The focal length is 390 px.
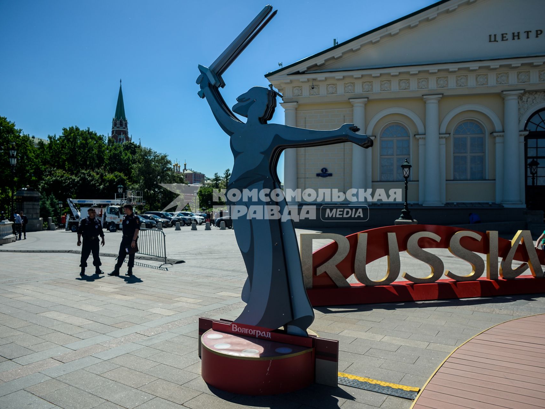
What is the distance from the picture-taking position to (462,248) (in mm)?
8557

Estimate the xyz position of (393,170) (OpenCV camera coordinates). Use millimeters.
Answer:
(7425, -2075, 24006)

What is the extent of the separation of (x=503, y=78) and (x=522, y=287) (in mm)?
18275

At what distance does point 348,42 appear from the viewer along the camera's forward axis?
24035mm

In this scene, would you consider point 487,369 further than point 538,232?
No

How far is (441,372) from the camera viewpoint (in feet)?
12.5

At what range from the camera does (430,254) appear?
8.41 metres

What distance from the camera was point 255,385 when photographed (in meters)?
3.92

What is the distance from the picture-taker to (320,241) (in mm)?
19604

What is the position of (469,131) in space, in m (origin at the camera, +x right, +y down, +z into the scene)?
(11.87, -4.42, 23.43)

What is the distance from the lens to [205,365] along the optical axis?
4208 mm

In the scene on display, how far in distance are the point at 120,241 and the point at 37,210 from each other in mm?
16468

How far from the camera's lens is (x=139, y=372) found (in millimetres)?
4506

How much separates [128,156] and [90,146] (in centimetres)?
701

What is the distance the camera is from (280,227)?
4.62 meters

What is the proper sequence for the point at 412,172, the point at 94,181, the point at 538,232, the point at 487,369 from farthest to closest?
the point at 94,181
the point at 412,172
the point at 538,232
the point at 487,369

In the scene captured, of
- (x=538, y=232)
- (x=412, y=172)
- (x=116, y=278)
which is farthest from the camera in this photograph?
(x=412, y=172)

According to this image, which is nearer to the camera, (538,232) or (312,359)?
(312,359)

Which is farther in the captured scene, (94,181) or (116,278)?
(94,181)

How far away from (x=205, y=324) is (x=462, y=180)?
74.0 ft

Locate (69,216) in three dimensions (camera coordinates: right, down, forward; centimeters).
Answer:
(-1912, 110, 3738)

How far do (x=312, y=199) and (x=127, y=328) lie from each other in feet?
62.9

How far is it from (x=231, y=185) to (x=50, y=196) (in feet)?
157
